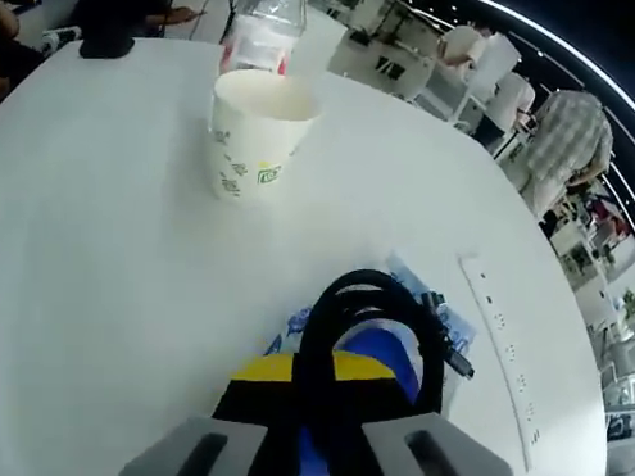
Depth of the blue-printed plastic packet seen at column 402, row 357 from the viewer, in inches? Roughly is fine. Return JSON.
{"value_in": 6}
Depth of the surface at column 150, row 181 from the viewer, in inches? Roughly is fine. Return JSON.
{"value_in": 7}
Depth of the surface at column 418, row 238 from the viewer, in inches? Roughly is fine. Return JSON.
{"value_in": 11}
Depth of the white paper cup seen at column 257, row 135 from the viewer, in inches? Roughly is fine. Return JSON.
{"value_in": 5}
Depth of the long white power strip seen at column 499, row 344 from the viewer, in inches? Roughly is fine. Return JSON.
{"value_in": 9}
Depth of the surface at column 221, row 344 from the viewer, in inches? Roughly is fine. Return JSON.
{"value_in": 5}
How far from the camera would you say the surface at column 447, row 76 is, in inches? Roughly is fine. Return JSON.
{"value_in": 72}
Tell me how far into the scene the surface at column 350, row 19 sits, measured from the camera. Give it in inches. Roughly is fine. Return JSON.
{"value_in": 167}
